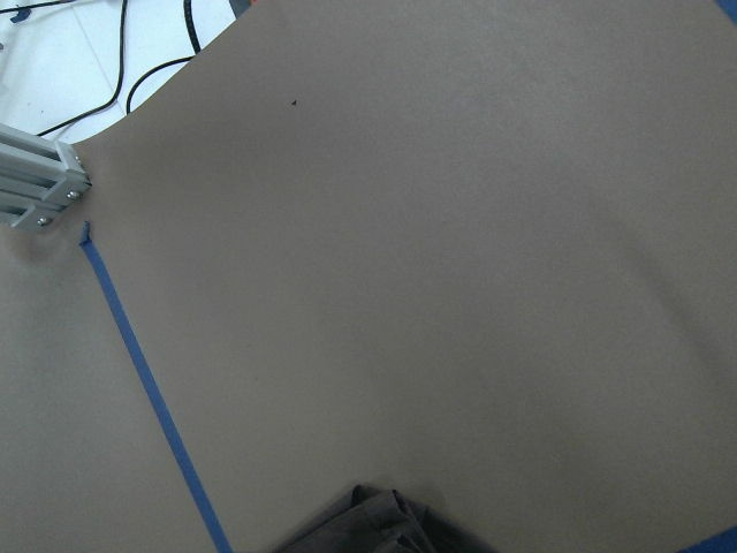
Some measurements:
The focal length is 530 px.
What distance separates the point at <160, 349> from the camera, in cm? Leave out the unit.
36.2
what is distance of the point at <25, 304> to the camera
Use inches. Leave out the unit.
16.1
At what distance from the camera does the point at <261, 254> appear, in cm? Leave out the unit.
34.1
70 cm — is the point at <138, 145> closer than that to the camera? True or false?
true
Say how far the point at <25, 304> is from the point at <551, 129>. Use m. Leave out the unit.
0.395
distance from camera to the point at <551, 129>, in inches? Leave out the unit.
11.3
